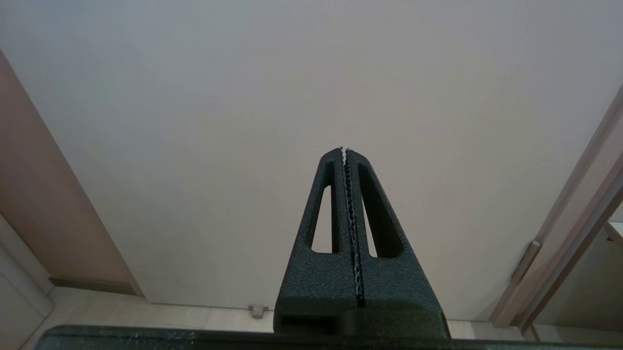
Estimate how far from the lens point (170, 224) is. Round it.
Around 27 inches
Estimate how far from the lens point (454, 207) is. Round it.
Around 22 inches
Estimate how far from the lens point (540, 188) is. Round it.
Around 21 inches
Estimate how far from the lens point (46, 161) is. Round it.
Around 26 inches
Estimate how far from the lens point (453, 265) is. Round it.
Around 26 inches
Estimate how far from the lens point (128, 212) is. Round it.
Around 26 inches
